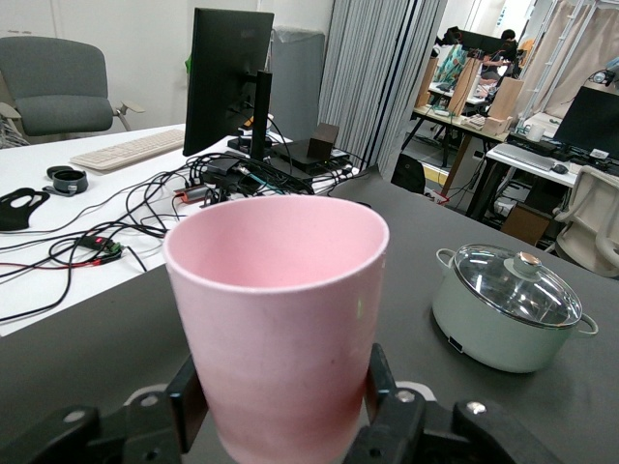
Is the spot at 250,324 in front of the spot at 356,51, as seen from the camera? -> Yes.
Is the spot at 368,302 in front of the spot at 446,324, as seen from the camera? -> Yes.
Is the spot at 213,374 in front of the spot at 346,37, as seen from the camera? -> Yes.
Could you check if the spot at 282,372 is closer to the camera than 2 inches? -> No.
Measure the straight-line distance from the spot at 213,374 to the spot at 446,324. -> Around 27.2 inches, point to point.
